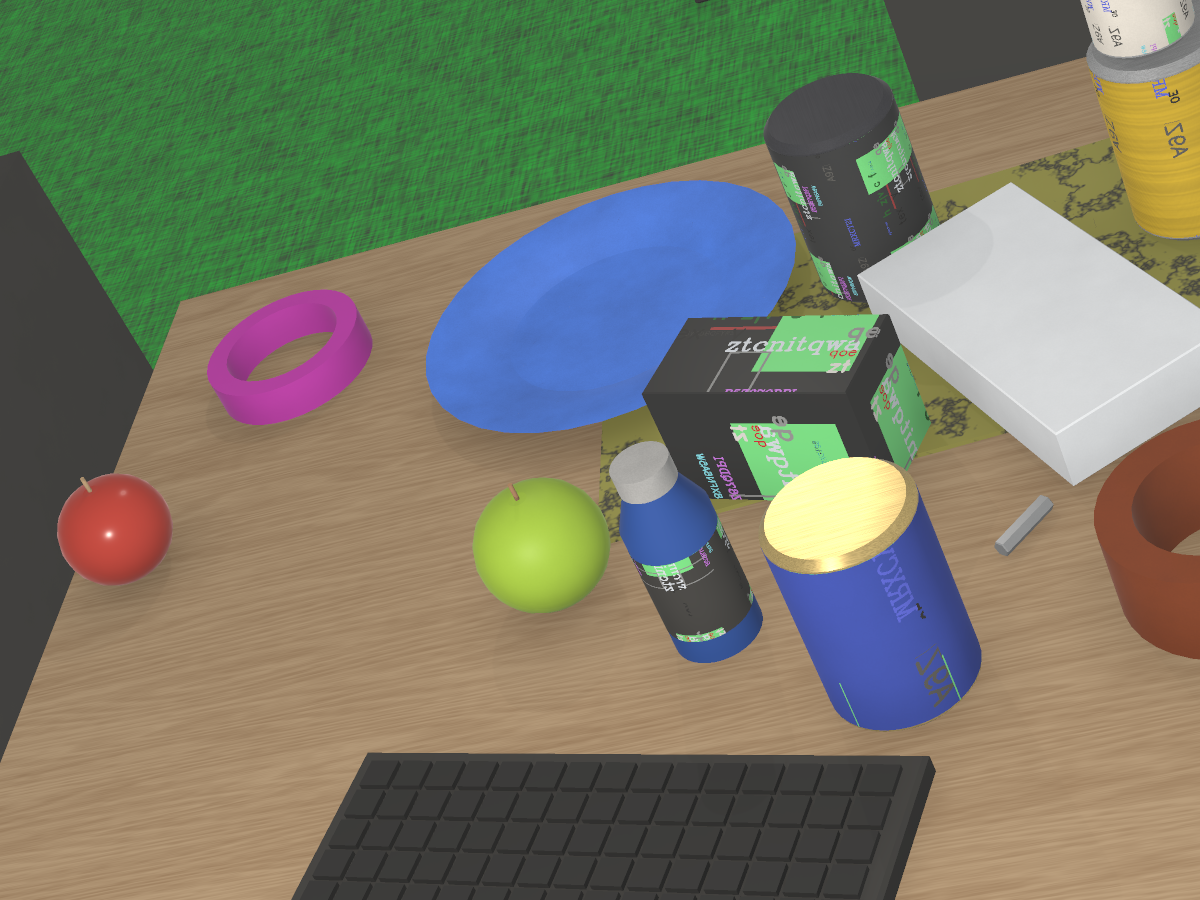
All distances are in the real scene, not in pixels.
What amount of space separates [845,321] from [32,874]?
1.667 ft

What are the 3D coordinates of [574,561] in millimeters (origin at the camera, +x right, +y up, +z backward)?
(-13, -56, -1273)

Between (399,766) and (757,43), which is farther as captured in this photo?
(757,43)

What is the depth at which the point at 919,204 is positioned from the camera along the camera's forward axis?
138.7cm

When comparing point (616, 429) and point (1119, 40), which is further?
point (616, 429)

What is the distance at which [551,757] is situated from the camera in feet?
3.951

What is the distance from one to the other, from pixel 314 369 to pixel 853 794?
0.554 metres

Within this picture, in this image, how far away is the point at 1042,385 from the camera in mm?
1242

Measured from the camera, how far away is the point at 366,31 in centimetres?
366.5

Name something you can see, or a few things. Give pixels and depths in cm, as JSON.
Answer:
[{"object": "bottle", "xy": [683, 556], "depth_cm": 119.4}]

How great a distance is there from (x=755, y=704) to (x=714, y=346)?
0.664 ft

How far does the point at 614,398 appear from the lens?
141.3 centimetres

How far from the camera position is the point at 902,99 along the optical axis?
116.68 inches

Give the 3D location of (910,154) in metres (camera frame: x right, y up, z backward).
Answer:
(0.170, 0.162, -1.378)

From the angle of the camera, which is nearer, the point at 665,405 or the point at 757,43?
the point at 665,405

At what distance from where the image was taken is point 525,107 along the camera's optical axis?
330.1cm

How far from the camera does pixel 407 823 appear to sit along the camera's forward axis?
1202 mm

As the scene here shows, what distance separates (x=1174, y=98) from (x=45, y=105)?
287.6 cm
